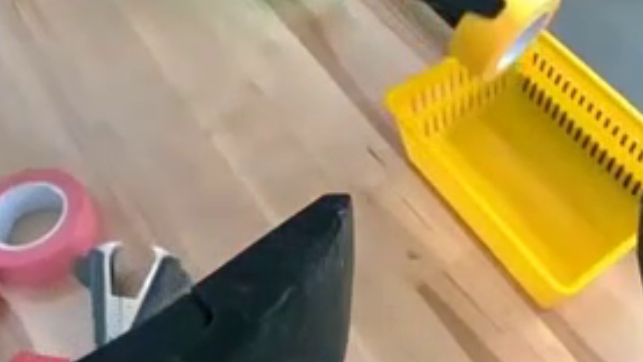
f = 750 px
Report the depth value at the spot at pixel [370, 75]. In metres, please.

0.506 m

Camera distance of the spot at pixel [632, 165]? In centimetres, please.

41.6 cm

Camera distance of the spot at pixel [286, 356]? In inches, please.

3.0 in

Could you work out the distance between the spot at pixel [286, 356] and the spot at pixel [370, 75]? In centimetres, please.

44.0 cm

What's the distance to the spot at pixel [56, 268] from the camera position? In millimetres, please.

432 mm

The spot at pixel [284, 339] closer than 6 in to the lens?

yes

